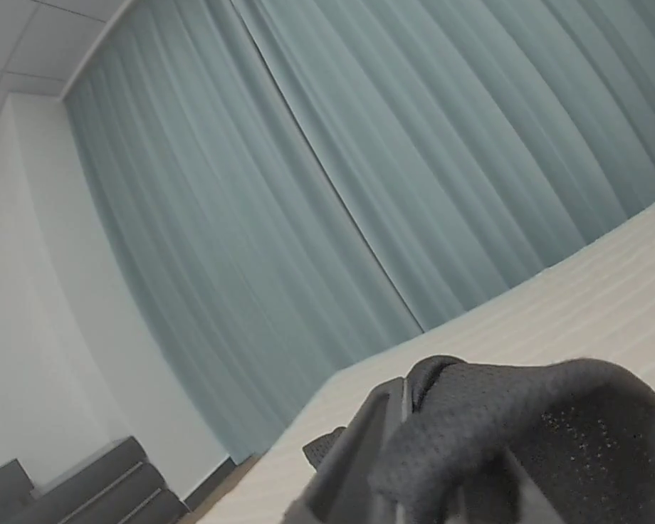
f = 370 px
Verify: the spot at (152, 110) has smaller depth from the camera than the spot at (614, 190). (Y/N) N
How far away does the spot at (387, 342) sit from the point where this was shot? 1.69 m, roughly.
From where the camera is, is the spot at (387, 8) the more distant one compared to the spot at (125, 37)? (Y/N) N
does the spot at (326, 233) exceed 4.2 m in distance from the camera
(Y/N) N
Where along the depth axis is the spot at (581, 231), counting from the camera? Maybe 1.22 m.
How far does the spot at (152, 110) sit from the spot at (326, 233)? I'd say 1.34 m.
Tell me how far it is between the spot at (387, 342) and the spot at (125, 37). About 2.45 m, straight-line.
